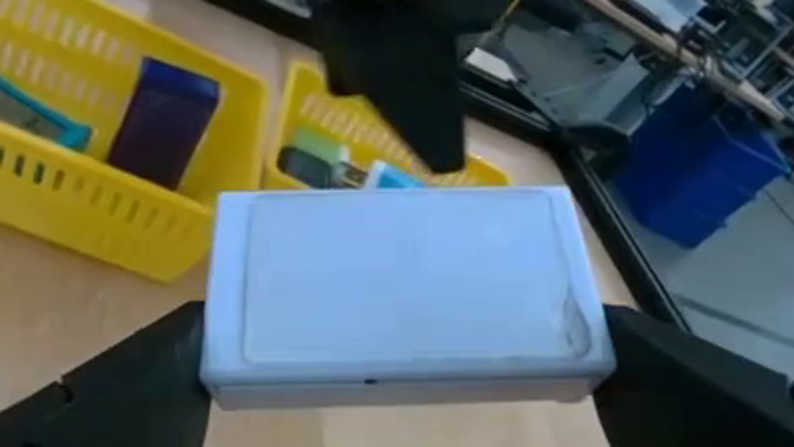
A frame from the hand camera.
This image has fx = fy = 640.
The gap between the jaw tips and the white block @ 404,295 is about 1.4 cm.
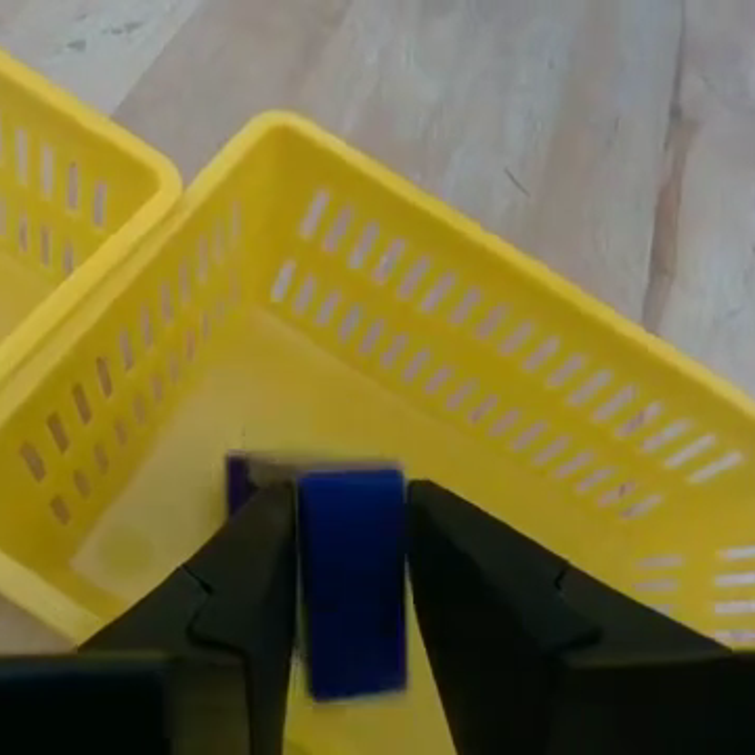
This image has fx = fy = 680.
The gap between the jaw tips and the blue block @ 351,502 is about 1.6 cm.
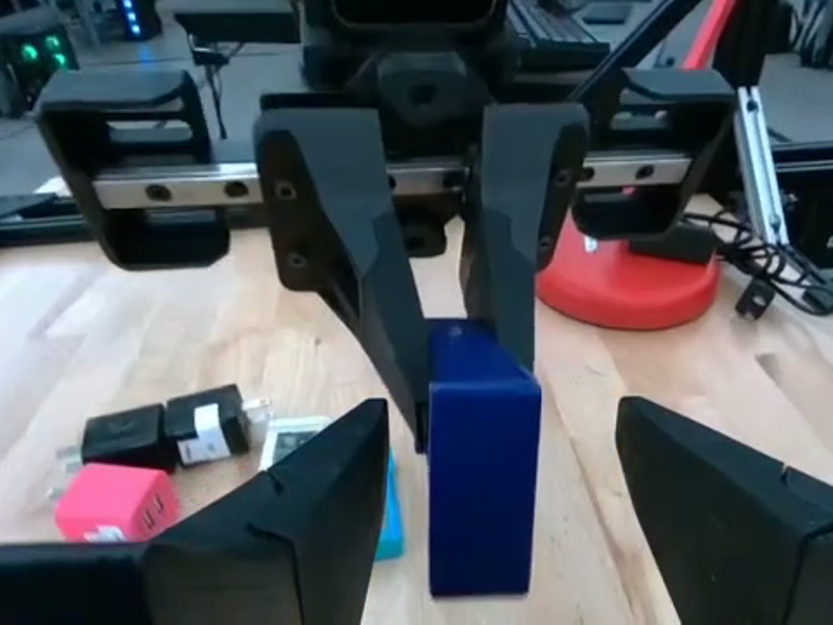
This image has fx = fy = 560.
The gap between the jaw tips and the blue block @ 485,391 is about 2.8 cm.
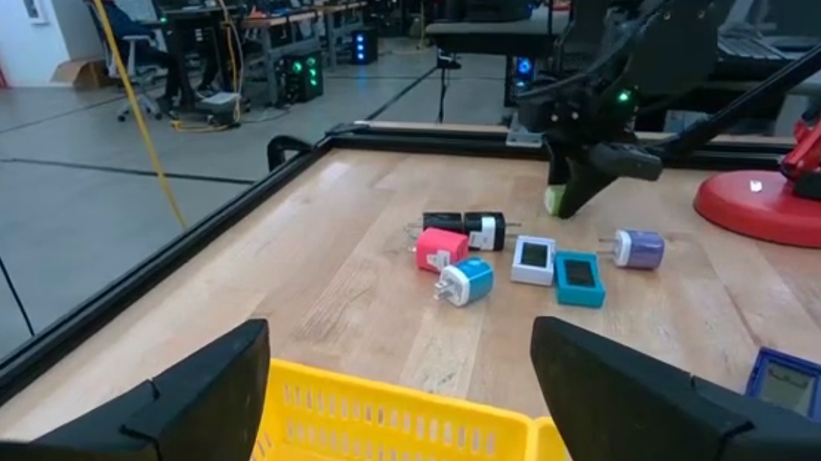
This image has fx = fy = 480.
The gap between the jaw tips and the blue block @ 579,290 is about 32.5 cm.
